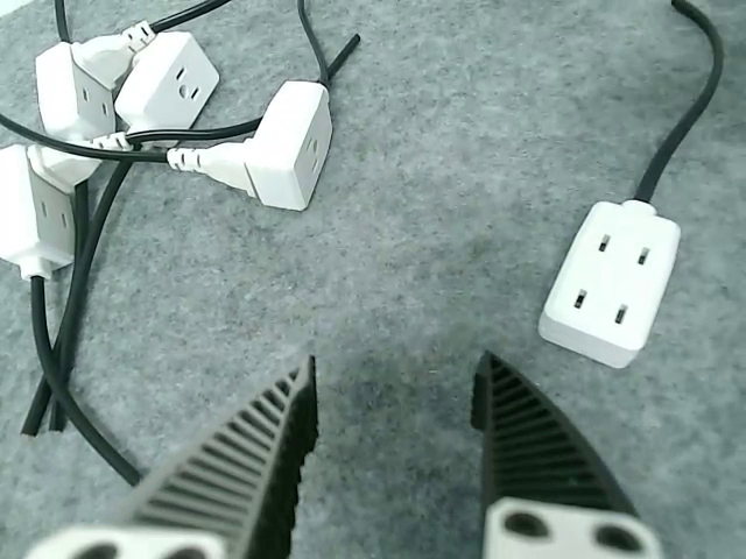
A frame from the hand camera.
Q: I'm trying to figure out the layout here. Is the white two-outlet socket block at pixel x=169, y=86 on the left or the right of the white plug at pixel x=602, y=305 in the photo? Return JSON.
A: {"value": "left"}
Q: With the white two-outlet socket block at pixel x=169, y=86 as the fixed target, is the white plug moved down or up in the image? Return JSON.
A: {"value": "up"}
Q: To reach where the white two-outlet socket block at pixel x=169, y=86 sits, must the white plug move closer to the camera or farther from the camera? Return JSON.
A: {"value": "farther"}
